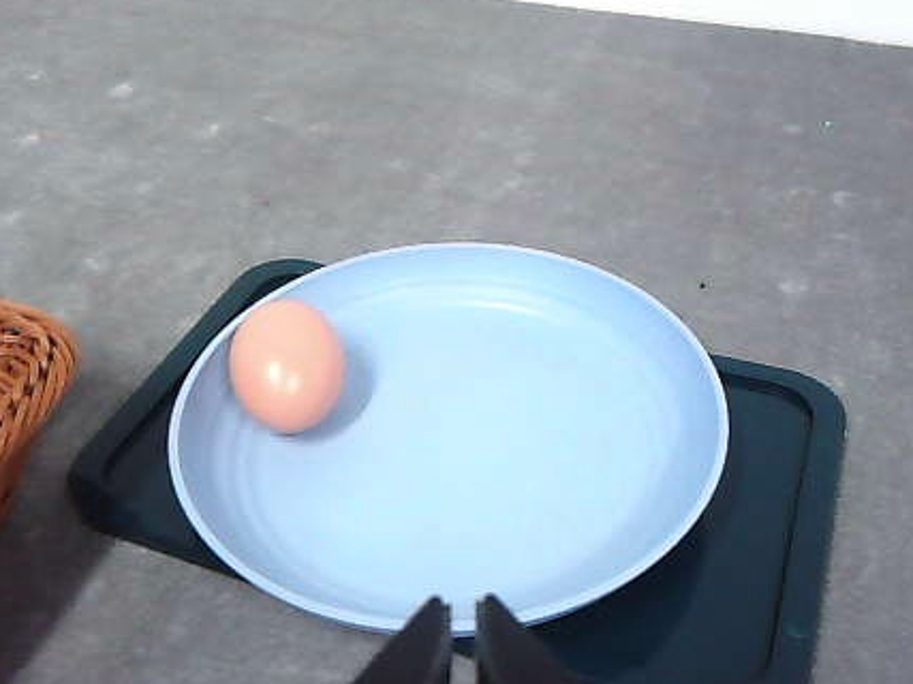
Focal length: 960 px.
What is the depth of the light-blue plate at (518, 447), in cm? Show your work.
Real span: about 19.3 cm
Edges: (169, 439), (725, 439)
Span in the image = 725 - 169 = 556 px
Depth = focal length * real span / span in the image = 960 * 19.3 / 556 = 33.3 cm
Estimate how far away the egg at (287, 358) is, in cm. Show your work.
Real span: about 5.1 cm
Edges: (287, 300), (287, 432)
Span in the image = 432 - 300 = 132 px
Depth = focal length * real span / span in the image = 960 * 5.1 / 132 = 37.1 cm
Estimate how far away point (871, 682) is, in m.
0.305
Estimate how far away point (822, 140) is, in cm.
54.7
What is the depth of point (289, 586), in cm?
30.6
